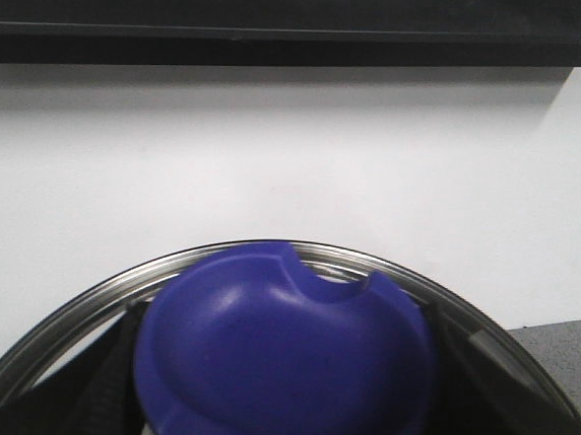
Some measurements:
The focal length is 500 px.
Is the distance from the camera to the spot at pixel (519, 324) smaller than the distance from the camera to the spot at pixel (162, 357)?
No.

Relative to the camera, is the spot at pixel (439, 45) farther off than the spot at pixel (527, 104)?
No.

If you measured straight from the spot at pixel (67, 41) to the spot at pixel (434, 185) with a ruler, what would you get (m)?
0.313 m.

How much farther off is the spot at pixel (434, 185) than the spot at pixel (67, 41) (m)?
0.179 m.

